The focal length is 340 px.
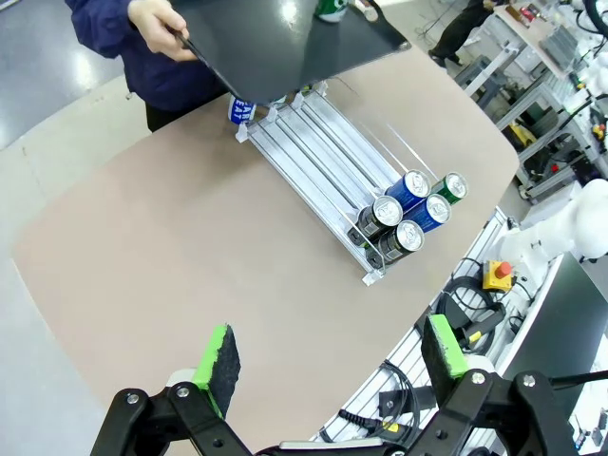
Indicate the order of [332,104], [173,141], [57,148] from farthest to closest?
[57,148] → [332,104] → [173,141]

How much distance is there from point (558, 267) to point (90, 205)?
1281 mm

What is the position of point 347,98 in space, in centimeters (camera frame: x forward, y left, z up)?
(76.3, -10.3, 31.4)

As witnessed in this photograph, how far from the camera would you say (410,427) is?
2.170 ft

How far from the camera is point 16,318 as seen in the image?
3.470 feet

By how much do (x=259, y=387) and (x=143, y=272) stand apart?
26.1cm

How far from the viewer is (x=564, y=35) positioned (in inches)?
54.85

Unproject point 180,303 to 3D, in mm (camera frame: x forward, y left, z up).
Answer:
(514, 193, -113)

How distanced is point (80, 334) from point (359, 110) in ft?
2.388

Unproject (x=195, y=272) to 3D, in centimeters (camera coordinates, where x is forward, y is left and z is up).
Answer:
(53.7, 17.5, -6.5)

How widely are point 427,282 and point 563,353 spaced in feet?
2.109

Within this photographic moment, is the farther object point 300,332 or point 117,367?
point 300,332

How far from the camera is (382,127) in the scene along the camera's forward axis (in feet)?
2.501

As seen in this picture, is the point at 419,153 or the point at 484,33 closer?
the point at 419,153

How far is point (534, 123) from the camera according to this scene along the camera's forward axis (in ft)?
7.097

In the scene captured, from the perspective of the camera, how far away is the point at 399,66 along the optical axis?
875 mm

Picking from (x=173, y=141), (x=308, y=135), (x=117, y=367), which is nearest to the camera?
(x=117, y=367)

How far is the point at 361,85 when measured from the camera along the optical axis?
31.30 inches

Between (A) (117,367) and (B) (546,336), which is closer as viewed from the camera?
(A) (117,367)

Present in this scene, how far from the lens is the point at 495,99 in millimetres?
2452

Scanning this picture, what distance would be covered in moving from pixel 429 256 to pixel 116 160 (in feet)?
2.108

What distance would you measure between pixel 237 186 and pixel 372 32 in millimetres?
400

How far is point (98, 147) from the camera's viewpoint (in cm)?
144.1
